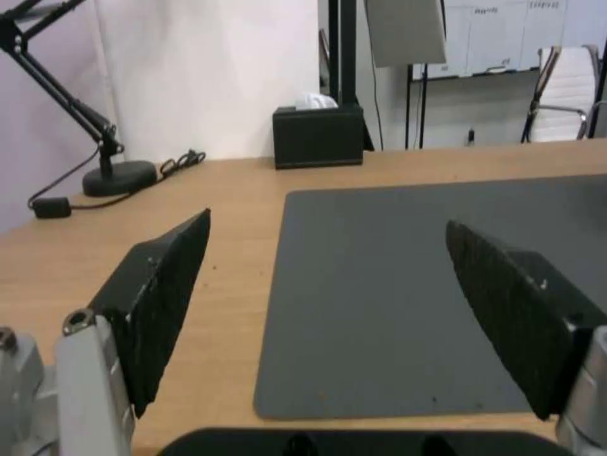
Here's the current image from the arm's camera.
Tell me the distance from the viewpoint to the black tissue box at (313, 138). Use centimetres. around 68.7 centimetres
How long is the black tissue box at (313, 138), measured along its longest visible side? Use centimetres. around 19.9 centimetres
